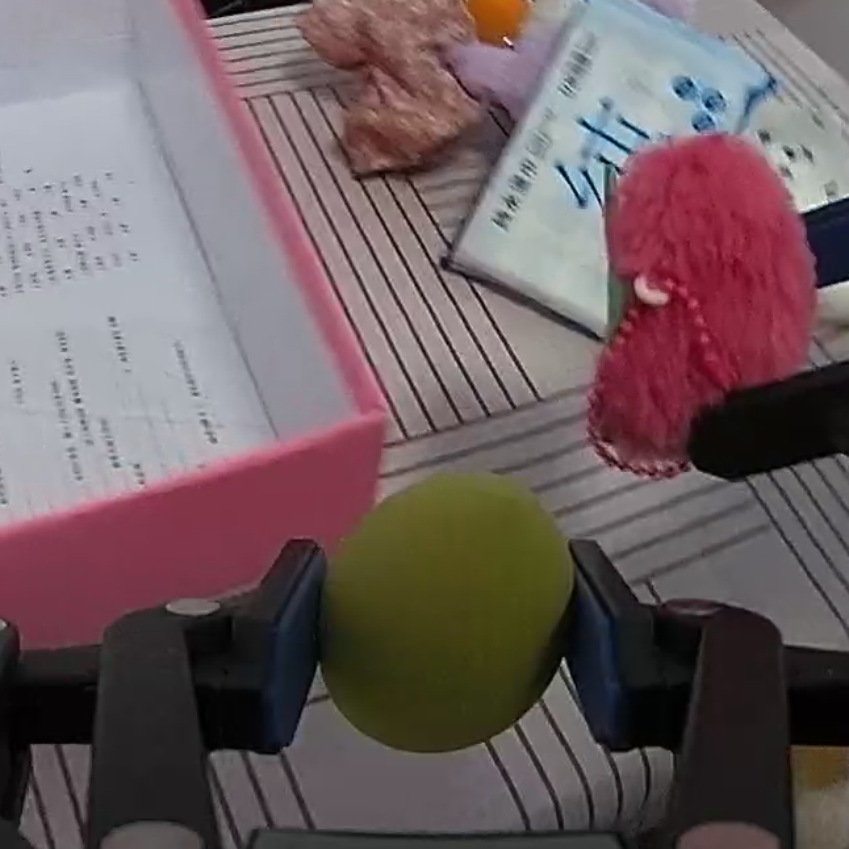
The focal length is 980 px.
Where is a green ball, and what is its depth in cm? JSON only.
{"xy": [454, 584], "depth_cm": 12.6}
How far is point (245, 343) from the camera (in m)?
0.320
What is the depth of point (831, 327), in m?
0.388
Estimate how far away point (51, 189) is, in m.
0.379
